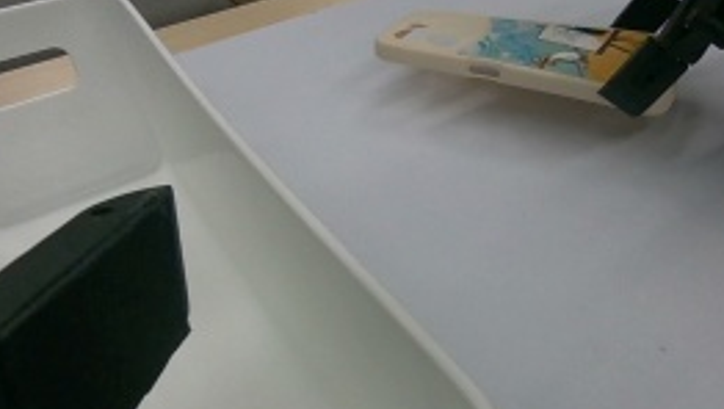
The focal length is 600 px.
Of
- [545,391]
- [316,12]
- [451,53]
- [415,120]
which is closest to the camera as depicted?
[545,391]

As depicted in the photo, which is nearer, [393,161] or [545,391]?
[545,391]

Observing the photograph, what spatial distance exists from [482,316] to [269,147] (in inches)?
6.37

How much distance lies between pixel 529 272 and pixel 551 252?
16 millimetres

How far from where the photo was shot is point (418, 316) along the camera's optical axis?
250 mm

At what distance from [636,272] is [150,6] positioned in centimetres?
221.6

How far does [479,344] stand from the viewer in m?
0.238

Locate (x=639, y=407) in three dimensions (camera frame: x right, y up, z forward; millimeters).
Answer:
(101, -74, 212)

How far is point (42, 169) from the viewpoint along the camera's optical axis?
0.998 ft

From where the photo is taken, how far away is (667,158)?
314 millimetres

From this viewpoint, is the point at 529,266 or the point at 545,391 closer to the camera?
the point at 545,391

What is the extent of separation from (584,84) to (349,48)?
188 millimetres

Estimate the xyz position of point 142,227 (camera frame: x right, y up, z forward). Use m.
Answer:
(-0.029, -0.003, 0.084)

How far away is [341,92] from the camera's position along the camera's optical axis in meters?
0.385

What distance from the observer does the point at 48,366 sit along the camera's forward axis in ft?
0.220

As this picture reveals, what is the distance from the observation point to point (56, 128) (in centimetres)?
29.8

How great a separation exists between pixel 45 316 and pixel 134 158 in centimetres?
26.9

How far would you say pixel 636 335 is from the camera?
0.767 ft

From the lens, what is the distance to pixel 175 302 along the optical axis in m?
0.094

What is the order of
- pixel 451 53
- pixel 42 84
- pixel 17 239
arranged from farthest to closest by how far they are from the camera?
pixel 42 84 → pixel 451 53 → pixel 17 239

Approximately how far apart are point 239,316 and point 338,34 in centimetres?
26.0

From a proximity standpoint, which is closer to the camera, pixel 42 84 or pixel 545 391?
pixel 545 391

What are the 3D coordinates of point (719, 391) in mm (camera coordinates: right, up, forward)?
(132, -69, 213)
